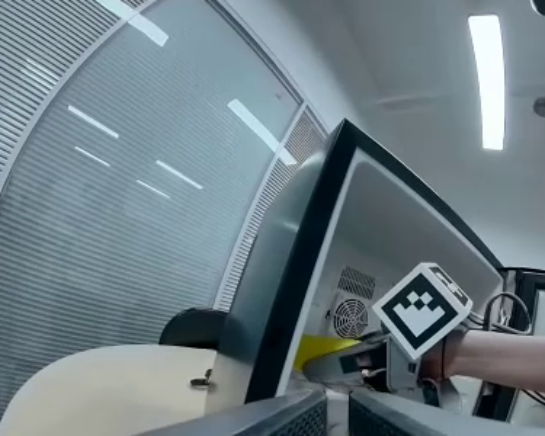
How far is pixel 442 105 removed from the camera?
72.99 inches

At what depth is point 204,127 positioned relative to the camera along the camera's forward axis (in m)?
1.190

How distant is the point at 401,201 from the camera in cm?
22.0

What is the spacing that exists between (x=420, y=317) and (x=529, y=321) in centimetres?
26.6

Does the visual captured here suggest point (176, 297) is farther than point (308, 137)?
No

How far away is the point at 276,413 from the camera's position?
0.065 metres

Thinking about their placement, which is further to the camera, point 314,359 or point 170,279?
point 170,279

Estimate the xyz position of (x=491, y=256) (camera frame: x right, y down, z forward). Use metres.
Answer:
(0.347, 0.040, 0.238)

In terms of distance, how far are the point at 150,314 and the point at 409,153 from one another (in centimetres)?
328.2

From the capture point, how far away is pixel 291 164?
156.2cm

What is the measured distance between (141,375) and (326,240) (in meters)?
0.589

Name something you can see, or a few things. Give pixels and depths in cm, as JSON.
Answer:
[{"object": "fridge", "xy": [304, 243], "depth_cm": 16.4}]

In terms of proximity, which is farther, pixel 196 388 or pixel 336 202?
pixel 196 388

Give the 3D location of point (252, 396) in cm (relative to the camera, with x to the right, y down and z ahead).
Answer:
(-2.2, 12.4, 12.7)

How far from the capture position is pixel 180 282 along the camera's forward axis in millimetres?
1090

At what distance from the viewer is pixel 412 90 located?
6.513 feet

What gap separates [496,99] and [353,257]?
1.886m

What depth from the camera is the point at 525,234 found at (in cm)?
142.7
